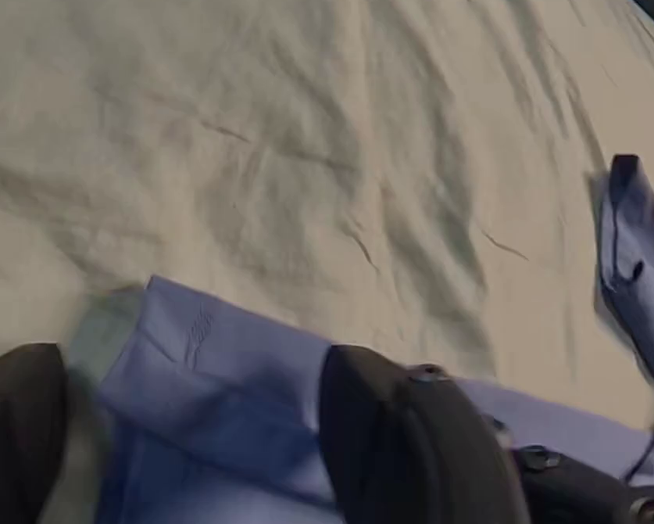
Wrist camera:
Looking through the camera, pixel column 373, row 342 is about 14.7 cm away.
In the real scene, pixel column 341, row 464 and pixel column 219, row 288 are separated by 6.0 cm, point to point.
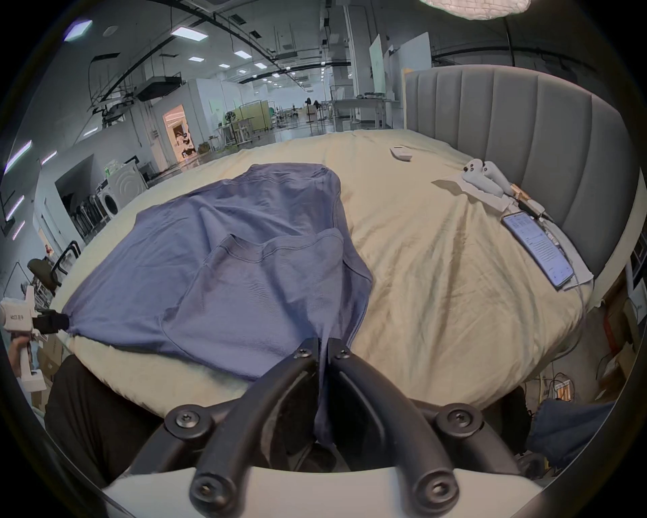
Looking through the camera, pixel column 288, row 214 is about 29.6 cm away.
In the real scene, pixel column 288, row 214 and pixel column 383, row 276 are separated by 18.1 cm, point to point.
